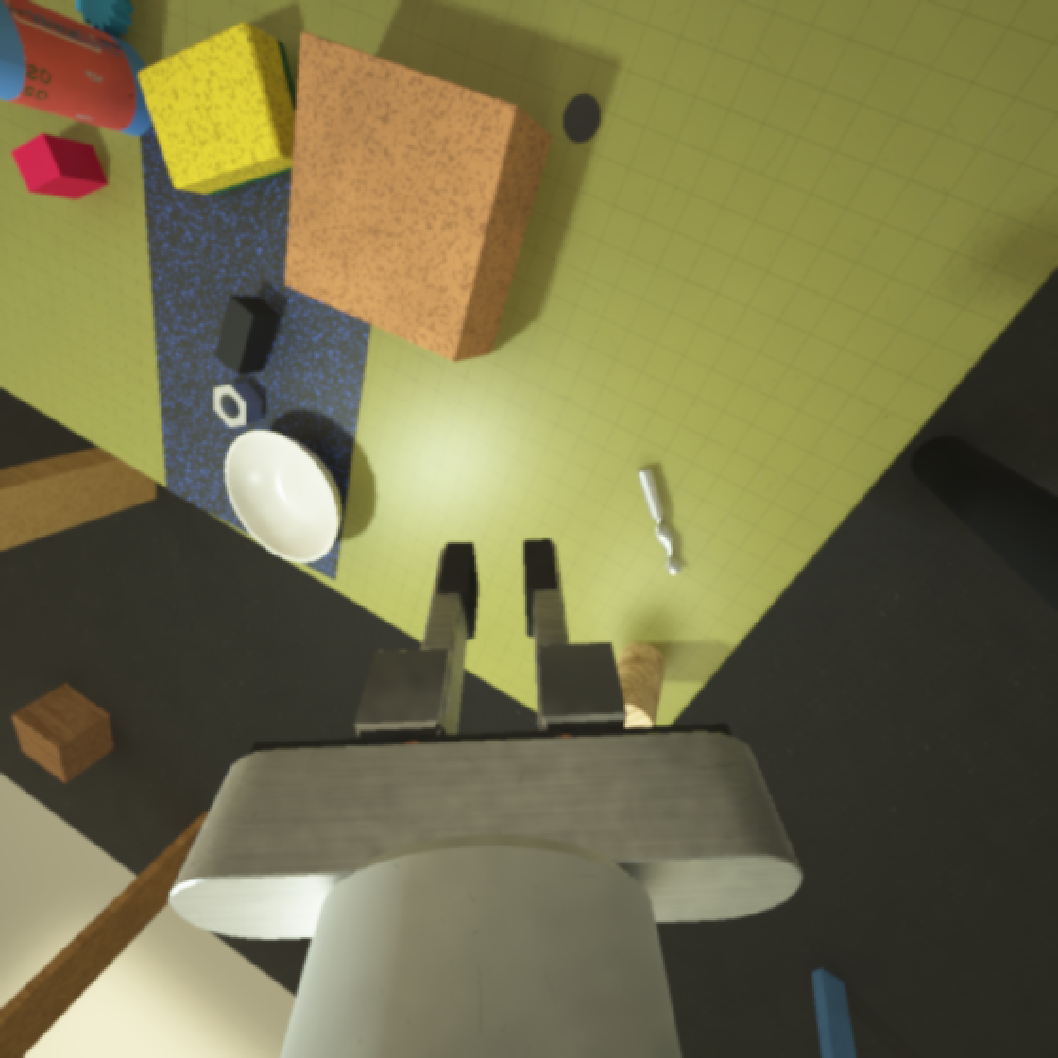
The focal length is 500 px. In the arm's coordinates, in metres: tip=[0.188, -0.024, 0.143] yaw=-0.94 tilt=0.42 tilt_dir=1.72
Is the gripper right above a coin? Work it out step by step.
Coin: pixel (580, 118)
Where the gripper would land: (621, 428)
Gap right in the image ≈ -0.034 m
Gap up in the image ≈ 0.194 m
Image right, in the arm's axes = (cos(yaw), sin(yaw)) = (cos(-0.94), sin(-0.94)) = (0.590, -0.808)
Image up, in the arm's axes = (-sin(yaw), cos(yaw)) = (0.808, 0.590)
Move = gap right · image right + gap up · image up = -0.034 · (0.590, -0.808) + 0.194 · (0.808, 0.590) = (0.137, 0.142) m
New position = tip + move = (0.188, -0.024) + (0.137, 0.142) = (0.325, 0.118) m
Distance to move = √(0.137² + 0.142²) = 0.197 m
Lined up (within 0.02 m)? 0.197 ≥ 0.02, so no
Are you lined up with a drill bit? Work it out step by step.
Drill bit: pixel (658, 514)
Where the gripper would land: (621, 428)
Gap right in the image ≈ 0.033 m
Gap up in the image ≈ -0.064 m
Image right, in the arm's axes = (cos(yaw), sin(yaw)) = (cos(-0.94), sin(-0.94)) = (0.590, -0.808)
Image up, in the arm's axes = (-sin(yaw), cos(yaw)) = (0.808, 0.590)
Move = gap right · image right + gap up · image up = 0.033 · (0.590, -0.808) + (-0.064) · (0.808, 0.590) = (-0.032, -0.064) m
New position = tip + move = (0.188, -0.024) + (-0.032, -0.064) = (0.156, -0.088) m
Distance to move = √((-0.032)² + (-0.064)²) = 0.072 m
Lined up (within 0.02 m)? 0.072 ≥ 0.02, so no
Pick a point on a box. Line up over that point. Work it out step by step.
Box: pixel (409, 197)
Where the gripper would land: (621, 428)
Gap right in the image ≈ -0.127 m
Gap up in the image ≈ 0.152 m
Image right, in the arm's axes = (cos(yaw), sin(yaw)) = (cos(-0.94), sin(-0.94)) = (0.590, -0.808)
Image up, in the arm's axes = (-sin(yaw), cos(yaw)) = (0.808, 0.590)
Move = gap right · image right + gap up · image up = -0.127 · (0.590, -0.808) + 0.152 · (0.808, 0.590) = (0.048, 0.192) m
New position = tip + move = (0.188, -0.024) + (0.048, 0.192) = (0.236, 0.168) m
Distance to move = √(0.048² + 0.192²) = 0.198 m
Lined up already (within 0.02 m)? 0.198 ≥ 0.02, so no
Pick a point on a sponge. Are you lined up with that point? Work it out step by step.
Sponge: pixel (223, 110)
Where the gripper would land: (621, 428)
Gap right in the image ≈ -0.290 m
Gap up in the image ≈ 0.225 m
Image right, in the arm's axes = (cos(yaw), sin(yaw)) = (cos(-0.94), sin(-0.94)) = (0.590, -0.808)
Image up, in the arm's axes = (-sin(yaw), cos(yaw)) = (0.808, 0.590)
Move = gap right · image right + gap up · image up = -0.290 · (0.590, -0.808) + 0.225 · (0.808, 0.590) = (0.011, 0.367) m
New position = tip + move = (0.188, -0.024) + (0.011, 0.367) = (0.199, 0.343) m
Distance to move = √(0.011² + 0.367²) = 0.367 m
Lined up (within 0.02 m)? 0.367 ≥ 0.02, so no
